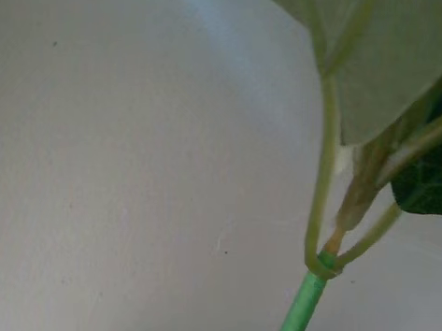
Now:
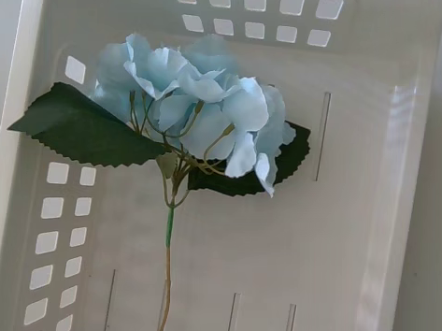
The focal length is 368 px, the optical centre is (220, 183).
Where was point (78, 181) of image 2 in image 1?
out of view
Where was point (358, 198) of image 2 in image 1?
out of view
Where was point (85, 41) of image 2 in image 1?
out of view
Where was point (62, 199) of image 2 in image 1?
out of view
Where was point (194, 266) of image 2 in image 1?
out of view
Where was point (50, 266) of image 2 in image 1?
out of view
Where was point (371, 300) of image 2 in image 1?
out of view
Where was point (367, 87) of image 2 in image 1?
out of view
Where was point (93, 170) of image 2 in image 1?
out of view
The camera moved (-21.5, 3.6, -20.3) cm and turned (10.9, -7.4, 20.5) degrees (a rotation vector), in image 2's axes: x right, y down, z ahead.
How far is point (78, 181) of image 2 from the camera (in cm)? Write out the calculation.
In image 1: out of view, so can't triangulate
Depth by eye ≈ 28.9 cm
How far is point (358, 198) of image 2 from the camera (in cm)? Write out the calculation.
In image 1: out of view, so can't triangulate
Depth by eye ≈ 30.0 cm
